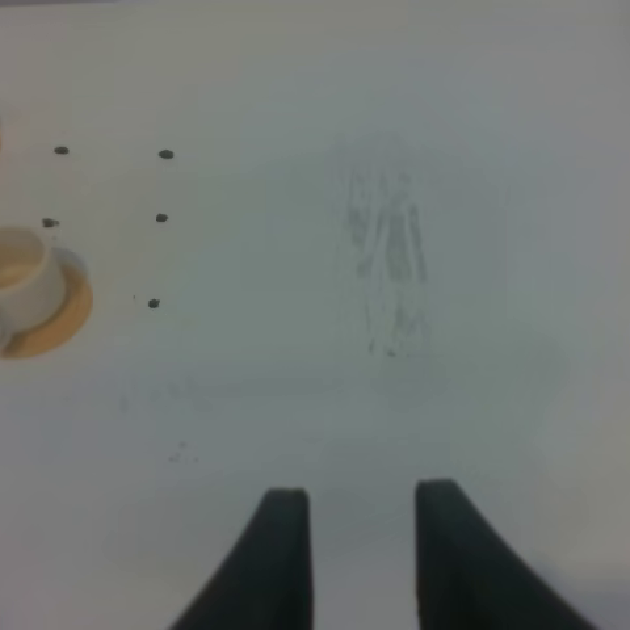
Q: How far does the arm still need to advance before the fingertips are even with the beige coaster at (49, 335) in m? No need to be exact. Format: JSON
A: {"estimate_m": 0.31}
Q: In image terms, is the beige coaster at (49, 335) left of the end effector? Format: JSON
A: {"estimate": true}
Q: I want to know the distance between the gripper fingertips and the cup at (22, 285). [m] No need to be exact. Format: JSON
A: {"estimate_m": 0.34}
